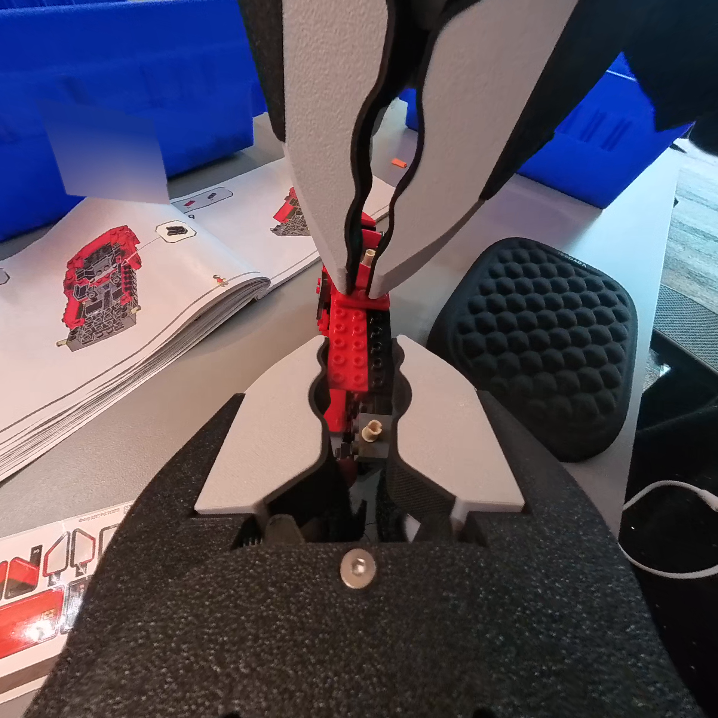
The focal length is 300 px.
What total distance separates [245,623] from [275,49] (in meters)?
0.121

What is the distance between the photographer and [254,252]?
0.752 ft

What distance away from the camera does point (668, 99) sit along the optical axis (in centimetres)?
16.2

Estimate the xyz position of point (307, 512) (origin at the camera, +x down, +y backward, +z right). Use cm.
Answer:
(3.8, -7.5, -1.3)

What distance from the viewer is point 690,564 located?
0.133 meters

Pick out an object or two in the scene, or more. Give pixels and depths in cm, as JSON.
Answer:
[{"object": "model", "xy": [351, 349], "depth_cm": 12.4}, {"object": "table", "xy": [582, 217], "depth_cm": 33.1}]

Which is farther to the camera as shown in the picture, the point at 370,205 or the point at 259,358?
the point at 370,205

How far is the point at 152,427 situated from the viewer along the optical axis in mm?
154

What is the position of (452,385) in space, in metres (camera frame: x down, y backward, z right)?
(0.008, -0.096, 0.030)

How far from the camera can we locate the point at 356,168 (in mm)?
90

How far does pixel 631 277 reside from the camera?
282 millimetres

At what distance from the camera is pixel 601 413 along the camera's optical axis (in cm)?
17.4

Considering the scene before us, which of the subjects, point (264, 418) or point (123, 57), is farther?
point (123, 57)

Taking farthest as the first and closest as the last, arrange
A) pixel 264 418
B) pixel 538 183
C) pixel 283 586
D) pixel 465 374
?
1. pixel 538 183
2. pixel 465 374
3. pixel 264 418
4. pixel 283 586

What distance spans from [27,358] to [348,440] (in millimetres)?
179

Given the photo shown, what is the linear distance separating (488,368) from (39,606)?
226 mm

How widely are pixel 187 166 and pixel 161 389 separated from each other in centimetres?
21.7

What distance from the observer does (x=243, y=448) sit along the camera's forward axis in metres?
0.076
